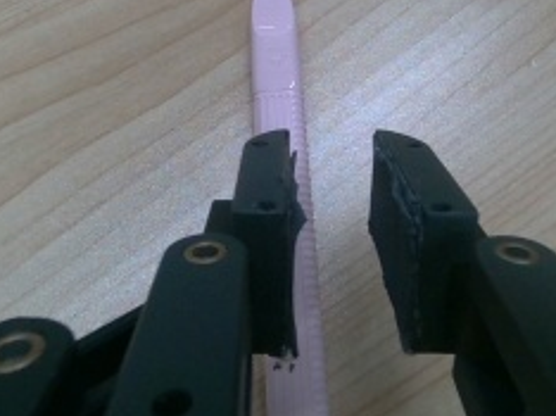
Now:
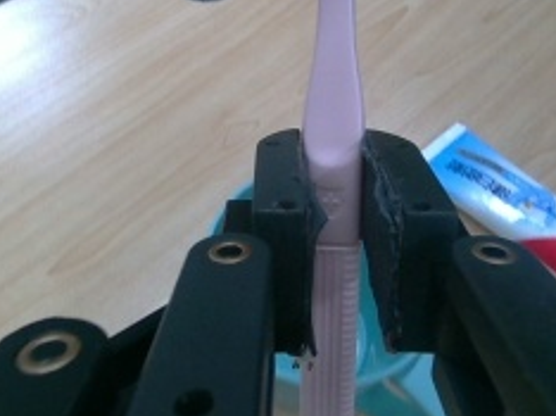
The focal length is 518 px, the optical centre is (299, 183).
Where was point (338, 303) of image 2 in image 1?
moved
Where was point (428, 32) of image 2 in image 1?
out of view
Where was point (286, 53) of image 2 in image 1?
out of view
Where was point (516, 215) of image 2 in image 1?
out of view
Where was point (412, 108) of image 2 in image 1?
out of view
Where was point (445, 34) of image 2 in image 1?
out of view
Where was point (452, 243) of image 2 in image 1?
on the gripper
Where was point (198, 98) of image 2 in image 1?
out of view
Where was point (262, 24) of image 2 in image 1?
out of view
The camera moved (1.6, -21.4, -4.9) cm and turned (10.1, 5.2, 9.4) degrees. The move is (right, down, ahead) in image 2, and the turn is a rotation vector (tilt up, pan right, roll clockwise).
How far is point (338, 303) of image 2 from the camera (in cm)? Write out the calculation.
In image 1: it moved, so can't triangulate
Depth by eye ≈ 10.1 cm
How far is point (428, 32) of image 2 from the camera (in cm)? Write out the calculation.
In image 1: out of view, so can't triangulate
Depth by eye ≈ 40.4 cm
